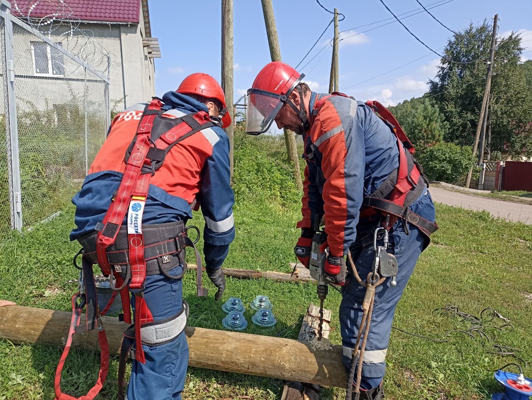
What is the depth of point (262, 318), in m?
3.729
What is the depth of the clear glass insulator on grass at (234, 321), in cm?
363.1
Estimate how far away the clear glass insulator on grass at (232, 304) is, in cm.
387.5
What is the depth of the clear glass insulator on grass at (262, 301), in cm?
400.0
